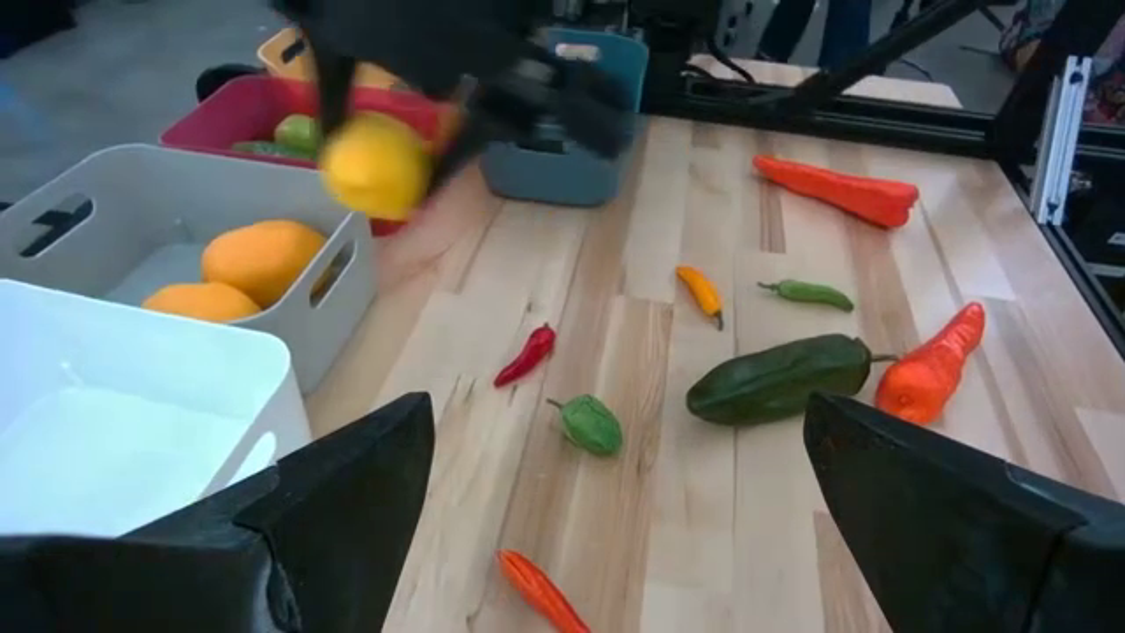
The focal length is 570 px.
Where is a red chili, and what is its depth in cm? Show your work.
Pixel: (526, 354)
Edges: (498, 386), (554, 330)
Span in the image = sqrt((554 - 498)^2 + (386 - 330)^2) = 79 px
Actual span ≈ 5.3 cm
Distance from the camera = focal length * actual span / span in the image = 570 * 5.3 / 79 = 38.2 cm
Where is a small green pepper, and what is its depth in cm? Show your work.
Pixel: (591, 424)
Edges: (566, 401), (618, 453)
Span in the image = sqrt((618 - 566)^2 + (453 - 401)^2) = 74 px
Actual span ≈ 4.1 cm
Distance from the camera = focal length * actual span / span in the image = 570 * 4.1 / 74 = 31.6 cm
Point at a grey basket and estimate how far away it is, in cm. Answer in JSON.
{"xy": [327, 327], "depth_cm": 35.3}
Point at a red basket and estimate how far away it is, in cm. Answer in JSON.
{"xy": [245, 120], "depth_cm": 49.8}
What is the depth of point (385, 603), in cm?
8.7
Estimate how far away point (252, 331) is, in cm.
27.4
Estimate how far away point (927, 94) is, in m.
0.68
